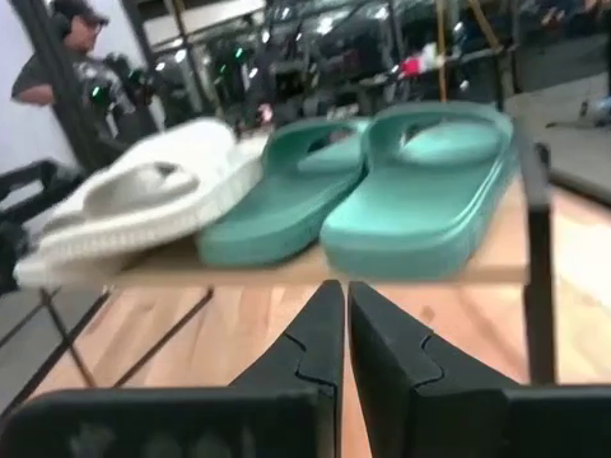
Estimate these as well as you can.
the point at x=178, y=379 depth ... 42 centimeters
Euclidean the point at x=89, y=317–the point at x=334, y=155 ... 46 centimeters
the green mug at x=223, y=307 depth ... Not in this picture
